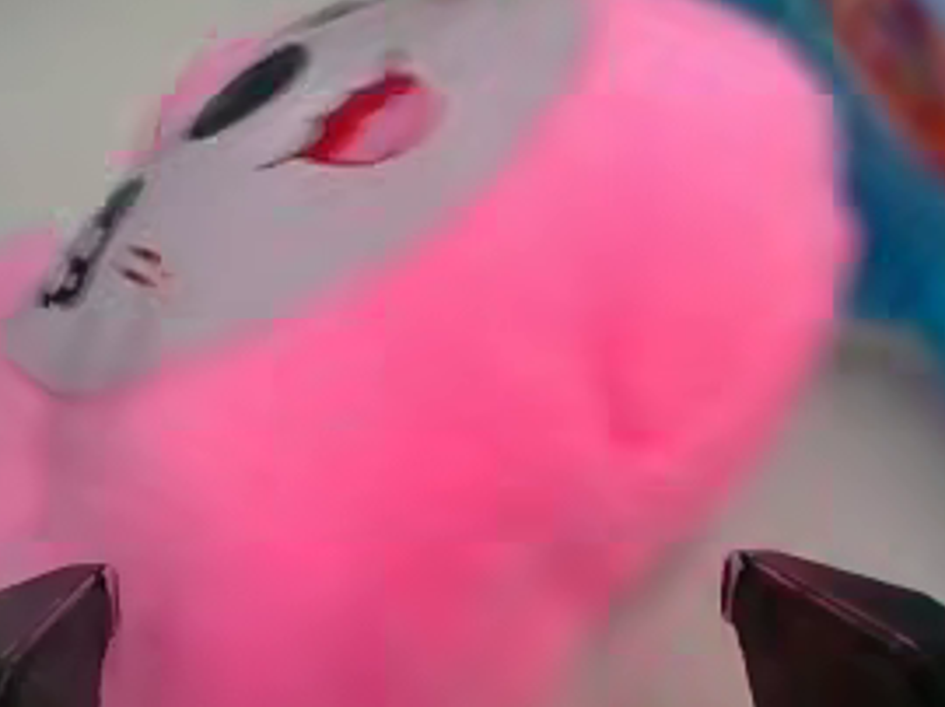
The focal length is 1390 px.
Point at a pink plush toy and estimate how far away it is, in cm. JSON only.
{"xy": [449, 295], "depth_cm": 11.0}
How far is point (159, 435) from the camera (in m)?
0.109
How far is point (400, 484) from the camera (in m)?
0.110
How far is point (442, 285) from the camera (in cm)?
11.0
